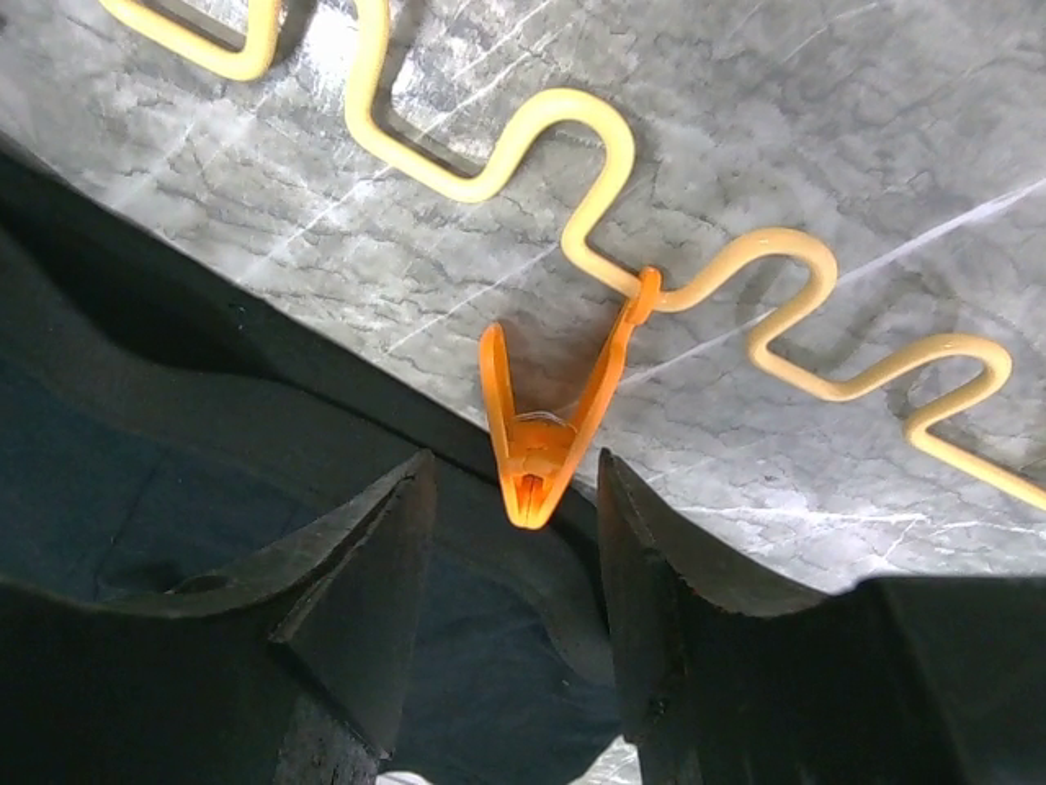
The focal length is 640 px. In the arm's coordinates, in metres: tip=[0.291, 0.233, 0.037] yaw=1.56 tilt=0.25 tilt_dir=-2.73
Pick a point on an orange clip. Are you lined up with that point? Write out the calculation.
Orange clip: at (540, 448)
Where the gripper would land: (517, 444)
Gap right in the picture ~ 0.006 m
Gap up in the picture ~ -0.002 m
Picture right, in the arm's axes = (cos(yaw), sin(yaw)) = (cos(1.56), sin(1.56)) = (0.011, 1.000)
Picture up, in the arm's axes = (-sin(yaw), cos(yaw)) = (-1.000, 0.011)
Move = gap right * picture right + gap up * picture up = 0.006 * (0.011, 1.000) + (-0.002) * (-1.000, 0.011) = (0.002, 0.006) m
New position = tip + move = (0.291, 0.233) + (0.002, 0.006) = (0.293, 0.239) m
Length of the move = sqrt(0.002**2 + 0.006**2) = 0.006 m
Lined up (within 0.02 m)? 0.006 < 0.02, so yes
